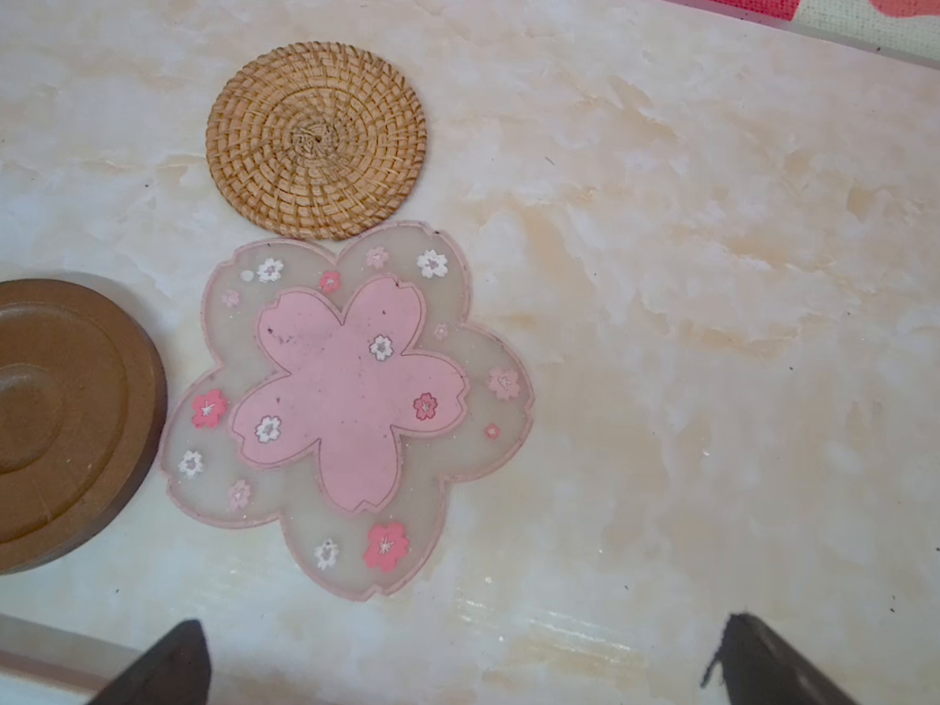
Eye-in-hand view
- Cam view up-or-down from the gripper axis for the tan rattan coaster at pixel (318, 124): Up.
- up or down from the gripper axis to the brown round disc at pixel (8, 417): Down.
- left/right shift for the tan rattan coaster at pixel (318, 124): 7.4 cm left.
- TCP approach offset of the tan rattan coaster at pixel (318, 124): 22.6 cm.
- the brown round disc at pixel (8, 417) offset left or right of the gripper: 18.3 cm left.
